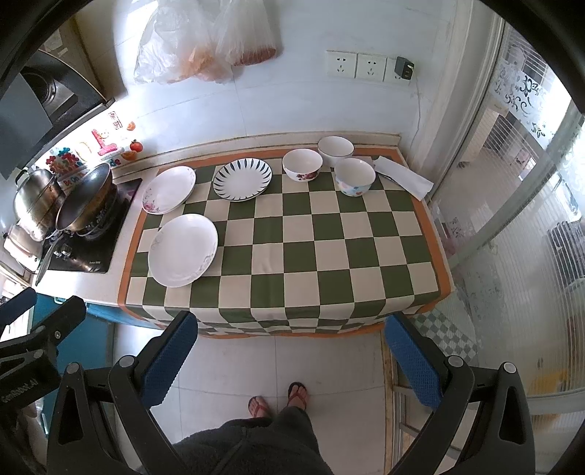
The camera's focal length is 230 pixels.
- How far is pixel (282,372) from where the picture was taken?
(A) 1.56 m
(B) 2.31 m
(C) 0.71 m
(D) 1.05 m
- D
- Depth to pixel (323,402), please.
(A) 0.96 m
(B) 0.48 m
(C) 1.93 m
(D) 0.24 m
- A
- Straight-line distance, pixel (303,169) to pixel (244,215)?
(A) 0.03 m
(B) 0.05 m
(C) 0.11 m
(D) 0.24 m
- D
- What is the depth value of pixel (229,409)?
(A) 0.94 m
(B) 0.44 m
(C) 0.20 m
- A
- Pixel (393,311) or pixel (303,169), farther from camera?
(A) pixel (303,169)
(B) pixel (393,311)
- A
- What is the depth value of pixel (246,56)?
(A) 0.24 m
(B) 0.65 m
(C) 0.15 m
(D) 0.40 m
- D
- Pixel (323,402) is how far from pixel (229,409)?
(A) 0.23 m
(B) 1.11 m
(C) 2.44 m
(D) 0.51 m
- D
